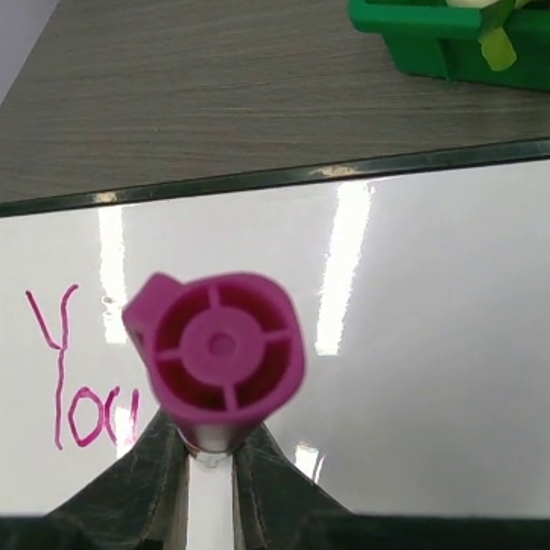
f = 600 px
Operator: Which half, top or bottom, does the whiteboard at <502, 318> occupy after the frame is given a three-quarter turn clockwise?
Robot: Top.
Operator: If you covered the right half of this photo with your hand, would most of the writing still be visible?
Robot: Yes.
